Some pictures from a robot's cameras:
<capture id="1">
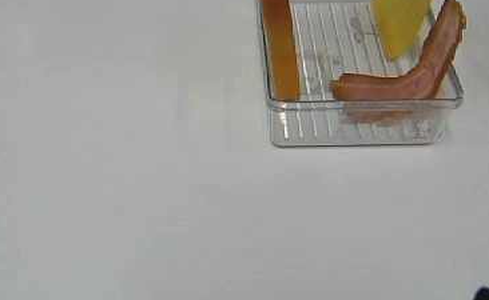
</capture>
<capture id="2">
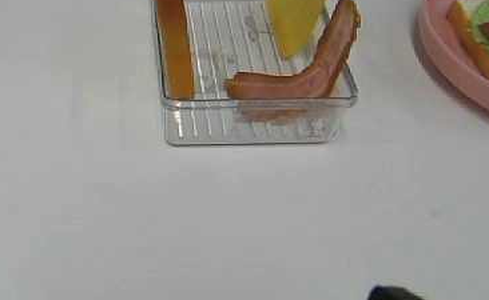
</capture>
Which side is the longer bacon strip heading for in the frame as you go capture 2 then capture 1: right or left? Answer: right
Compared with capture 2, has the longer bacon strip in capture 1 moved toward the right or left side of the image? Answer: right
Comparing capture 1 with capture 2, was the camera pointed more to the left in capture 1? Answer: yes
